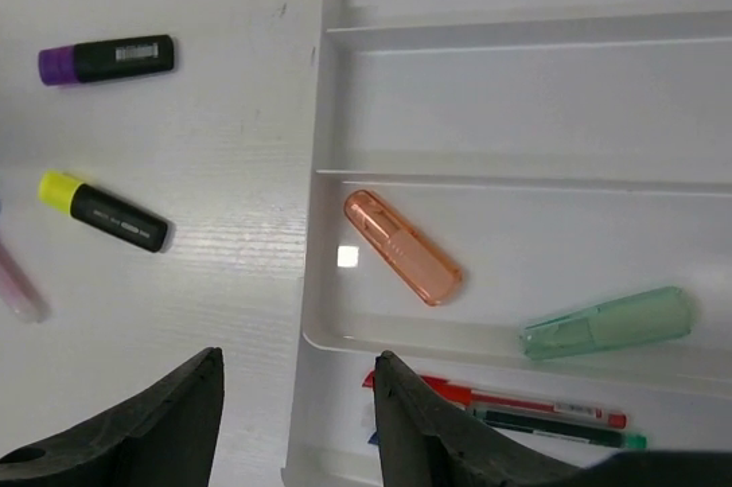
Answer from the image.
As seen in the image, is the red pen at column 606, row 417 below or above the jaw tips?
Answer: below
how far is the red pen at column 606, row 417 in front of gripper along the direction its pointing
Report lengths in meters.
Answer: 0.056
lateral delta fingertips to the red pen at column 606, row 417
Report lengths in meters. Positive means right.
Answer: 0.168
